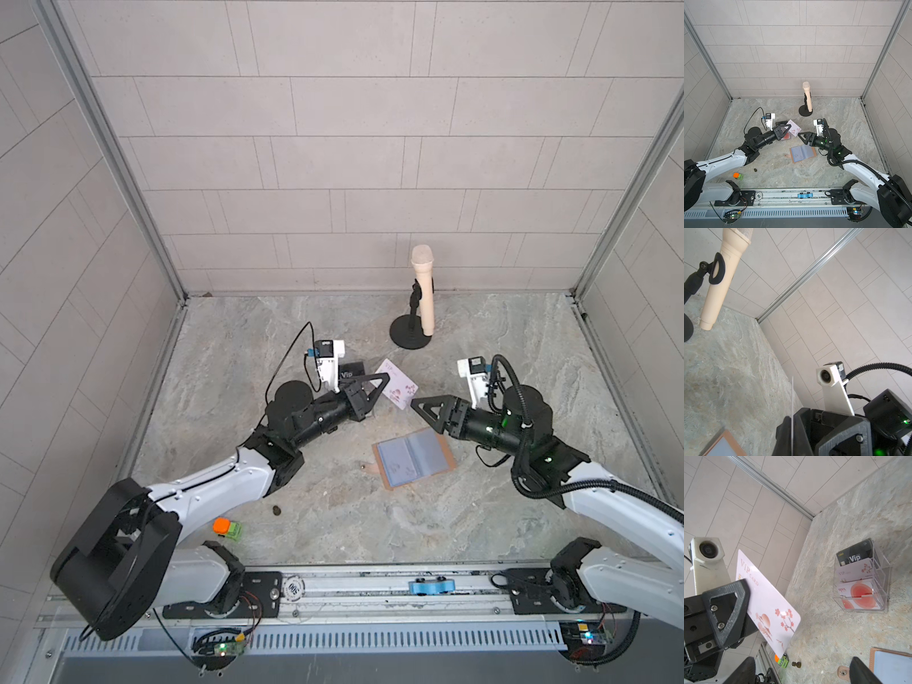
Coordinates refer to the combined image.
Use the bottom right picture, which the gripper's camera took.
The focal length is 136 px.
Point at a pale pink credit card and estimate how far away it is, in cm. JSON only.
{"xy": [767, 607], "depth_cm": 12.6}
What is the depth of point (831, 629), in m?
0.364
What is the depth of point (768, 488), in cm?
71.8
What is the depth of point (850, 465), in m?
0.473
